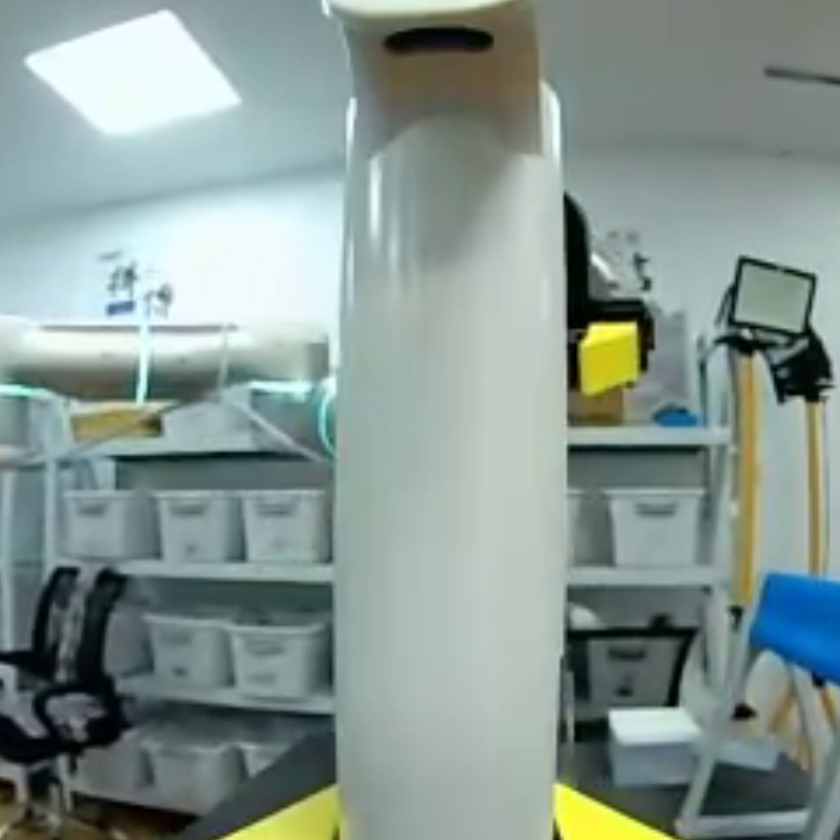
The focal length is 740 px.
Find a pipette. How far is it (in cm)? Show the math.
Position in the image: (446, 582)
Endpoints: (333, 660), (561, 656)
Size in the image = sqrt((561 - 333)^2 + (660 - 656)^2) = 228 px
Real size: about 2.3 cm
Depth = focal length * real size / size in the image = 740 * 2.3 / 228 = 7.5 cm
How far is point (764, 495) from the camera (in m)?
2.54
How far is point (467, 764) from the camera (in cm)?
6.8
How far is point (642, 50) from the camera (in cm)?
201.8
